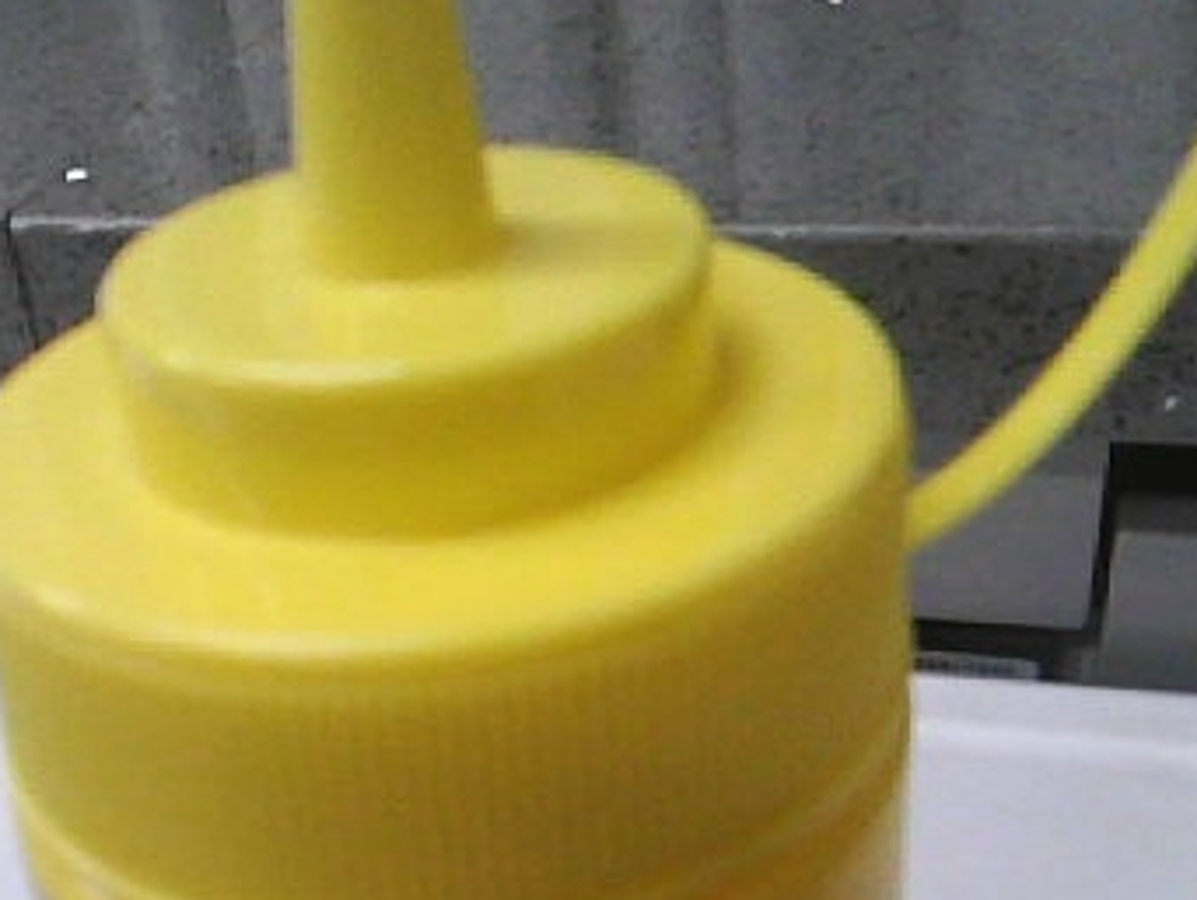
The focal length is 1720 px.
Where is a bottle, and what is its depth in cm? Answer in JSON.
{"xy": [432, 551], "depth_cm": 9.8}
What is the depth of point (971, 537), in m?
0.356
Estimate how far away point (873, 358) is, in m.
0.120
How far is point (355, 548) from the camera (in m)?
0.099
